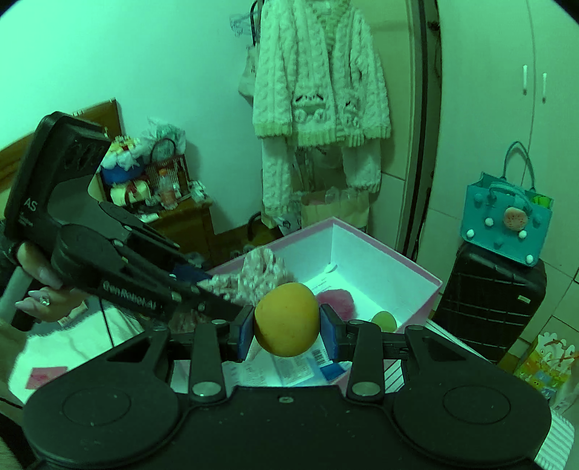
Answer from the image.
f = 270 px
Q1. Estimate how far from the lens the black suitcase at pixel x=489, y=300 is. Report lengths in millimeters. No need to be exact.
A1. Approx. 680 mm.

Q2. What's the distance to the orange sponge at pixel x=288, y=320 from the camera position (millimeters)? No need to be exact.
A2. Approx. 129 mm.

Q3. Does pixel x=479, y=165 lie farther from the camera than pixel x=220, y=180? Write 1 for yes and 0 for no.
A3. 0

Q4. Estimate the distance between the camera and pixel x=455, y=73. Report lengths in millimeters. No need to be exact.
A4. Approx. 637 mm.

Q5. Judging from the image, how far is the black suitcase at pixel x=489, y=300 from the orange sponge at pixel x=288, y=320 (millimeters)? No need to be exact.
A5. Approx. 873 mm.

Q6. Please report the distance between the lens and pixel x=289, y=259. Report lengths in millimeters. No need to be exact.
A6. Approx. 407 mm.

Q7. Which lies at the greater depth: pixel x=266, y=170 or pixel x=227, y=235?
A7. Pixel x=227, y=235.

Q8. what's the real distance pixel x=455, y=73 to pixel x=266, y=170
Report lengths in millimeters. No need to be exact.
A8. Approx. 821 mm.

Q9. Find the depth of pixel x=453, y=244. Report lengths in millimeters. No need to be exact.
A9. Approx. 949 mm.

